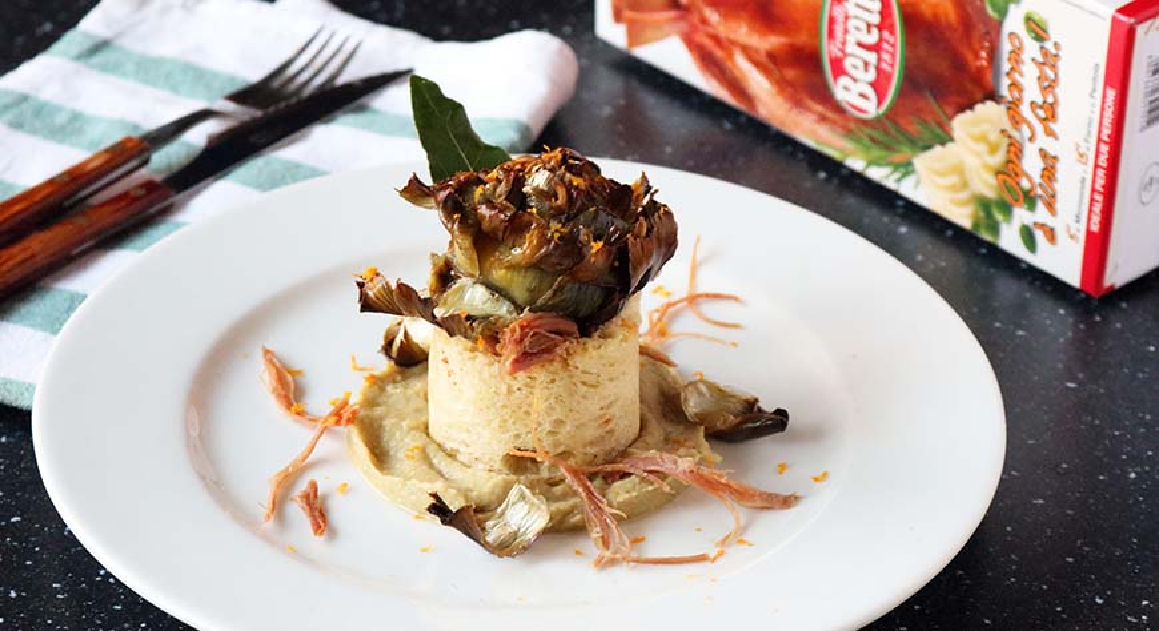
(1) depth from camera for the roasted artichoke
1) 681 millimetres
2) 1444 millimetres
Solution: 1
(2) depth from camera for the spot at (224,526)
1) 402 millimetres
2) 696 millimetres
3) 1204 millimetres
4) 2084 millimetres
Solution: 2
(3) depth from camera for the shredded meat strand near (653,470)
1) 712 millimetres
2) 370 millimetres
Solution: 1
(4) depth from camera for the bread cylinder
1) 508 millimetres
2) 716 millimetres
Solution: 2
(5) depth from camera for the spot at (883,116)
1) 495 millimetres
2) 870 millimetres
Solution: 2
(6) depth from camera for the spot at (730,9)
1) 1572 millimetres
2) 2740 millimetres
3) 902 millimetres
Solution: 3
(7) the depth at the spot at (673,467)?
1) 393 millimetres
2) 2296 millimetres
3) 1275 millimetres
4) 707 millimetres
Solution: 4
